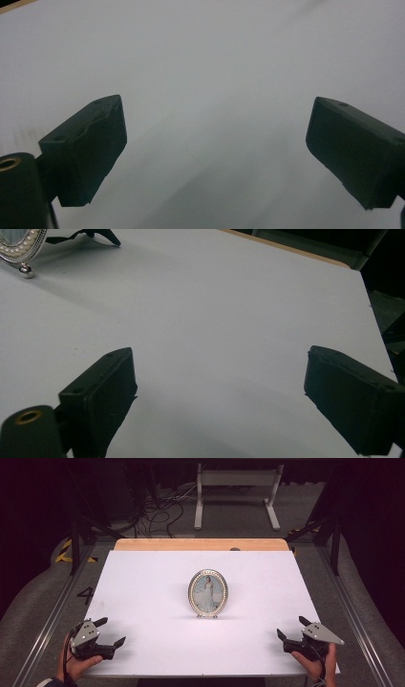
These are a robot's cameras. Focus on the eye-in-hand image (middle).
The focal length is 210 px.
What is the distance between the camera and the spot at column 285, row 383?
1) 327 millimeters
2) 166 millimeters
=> 2
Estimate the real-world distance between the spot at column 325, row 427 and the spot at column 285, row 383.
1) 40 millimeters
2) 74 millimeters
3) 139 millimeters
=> 1
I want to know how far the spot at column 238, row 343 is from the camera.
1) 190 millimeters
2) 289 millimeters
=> 1
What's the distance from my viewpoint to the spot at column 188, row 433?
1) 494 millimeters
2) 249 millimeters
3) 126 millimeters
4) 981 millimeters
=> 3
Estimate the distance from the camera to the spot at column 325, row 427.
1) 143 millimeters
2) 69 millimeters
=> 1
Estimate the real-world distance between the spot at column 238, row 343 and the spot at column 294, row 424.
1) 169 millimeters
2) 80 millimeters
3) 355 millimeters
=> 2
